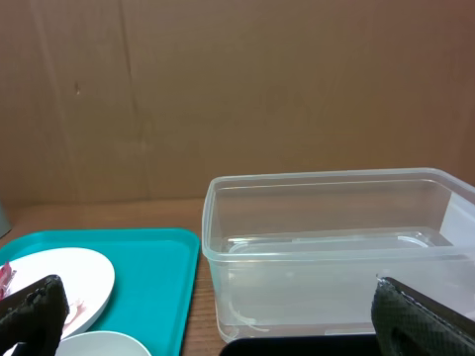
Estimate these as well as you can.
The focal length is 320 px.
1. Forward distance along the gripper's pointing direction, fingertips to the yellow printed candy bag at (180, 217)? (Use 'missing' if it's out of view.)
missing
2. Is the teal tray at (151, 267) positioned less than 50 cm from the arm's fingertips? Answer yes or no. (Use 'missing' if it's out of view.)
Yes
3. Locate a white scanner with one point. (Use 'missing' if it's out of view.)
missing
